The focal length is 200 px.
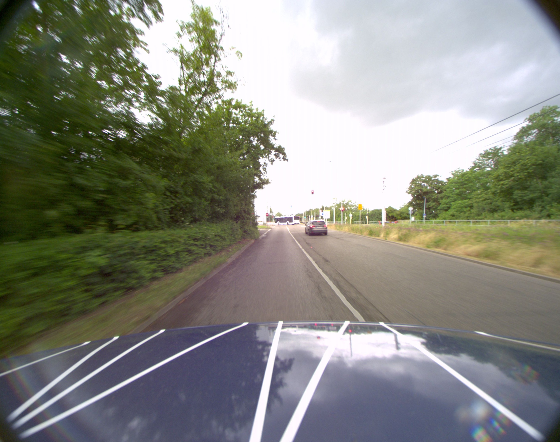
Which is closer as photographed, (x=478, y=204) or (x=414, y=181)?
(x=478, y=204)

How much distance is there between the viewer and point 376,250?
9600 millimetres

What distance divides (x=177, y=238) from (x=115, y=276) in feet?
8.33

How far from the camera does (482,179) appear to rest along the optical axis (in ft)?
119

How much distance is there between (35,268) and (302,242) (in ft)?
41.2

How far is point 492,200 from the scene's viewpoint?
103 ft

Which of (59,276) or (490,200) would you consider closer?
(59,276)

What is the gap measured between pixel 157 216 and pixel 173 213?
4.86 feet

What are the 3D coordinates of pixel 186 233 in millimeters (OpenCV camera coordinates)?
(-3271, 353, 6790)

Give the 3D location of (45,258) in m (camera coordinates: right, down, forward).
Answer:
(-3.31, 0.50, 2.77)

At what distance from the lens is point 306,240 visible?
627 inches

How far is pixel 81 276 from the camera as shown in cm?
289

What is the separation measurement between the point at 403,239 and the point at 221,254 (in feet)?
32.9

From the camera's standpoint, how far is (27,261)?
2424 millimetres

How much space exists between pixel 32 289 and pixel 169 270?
2.82 metres

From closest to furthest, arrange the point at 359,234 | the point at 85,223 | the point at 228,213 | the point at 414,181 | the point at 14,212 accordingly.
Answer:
the point at 14,212 → the point at 85,223 → the point at 228,213 → the point at 359,234 → the point at 414,181

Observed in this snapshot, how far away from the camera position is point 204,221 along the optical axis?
10.0 meters

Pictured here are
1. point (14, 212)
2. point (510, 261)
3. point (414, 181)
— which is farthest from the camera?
point (414, 181)

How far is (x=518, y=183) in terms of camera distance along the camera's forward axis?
25.7 meters

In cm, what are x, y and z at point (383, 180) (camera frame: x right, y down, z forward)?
(1489, -625, 2862)

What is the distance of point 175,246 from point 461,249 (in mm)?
10292

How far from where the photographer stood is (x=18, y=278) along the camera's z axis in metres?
2.32

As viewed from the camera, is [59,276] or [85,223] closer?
[59,276]
